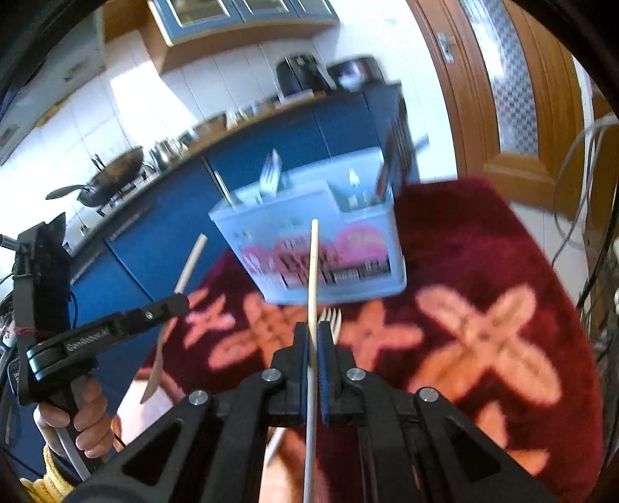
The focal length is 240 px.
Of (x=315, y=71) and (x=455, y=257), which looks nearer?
(x=455, y=257)

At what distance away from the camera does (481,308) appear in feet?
0.62

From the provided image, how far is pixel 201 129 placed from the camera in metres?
0.67

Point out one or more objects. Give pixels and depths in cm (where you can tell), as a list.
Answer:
- red flowered cloth (483,252): 24.0 cm
- cream chopstick (314,271)
- fork (331,319)
- blue caddy (309,247)

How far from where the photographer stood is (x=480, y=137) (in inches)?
36.96

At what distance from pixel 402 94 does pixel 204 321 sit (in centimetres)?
157.2

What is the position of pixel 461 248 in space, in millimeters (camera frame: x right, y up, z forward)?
(195, 26, 261)

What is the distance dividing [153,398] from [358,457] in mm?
274

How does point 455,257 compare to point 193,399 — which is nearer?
point 193,399

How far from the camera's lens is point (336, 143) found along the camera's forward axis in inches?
35.93

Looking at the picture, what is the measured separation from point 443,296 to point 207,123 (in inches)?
33.99

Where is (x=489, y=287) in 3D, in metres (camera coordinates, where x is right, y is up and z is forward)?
(0.194, -0.020, 0.203)

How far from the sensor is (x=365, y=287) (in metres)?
0.26

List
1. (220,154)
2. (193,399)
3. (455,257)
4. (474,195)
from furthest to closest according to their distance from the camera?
1. (220,154)
2. (474,195)
3. (455,257)
4. (193,399)

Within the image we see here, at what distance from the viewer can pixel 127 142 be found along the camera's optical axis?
2.433 ft

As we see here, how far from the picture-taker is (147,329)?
0.469 ft

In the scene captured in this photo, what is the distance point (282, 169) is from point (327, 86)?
1.948 feet

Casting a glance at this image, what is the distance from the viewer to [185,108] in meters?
0.86
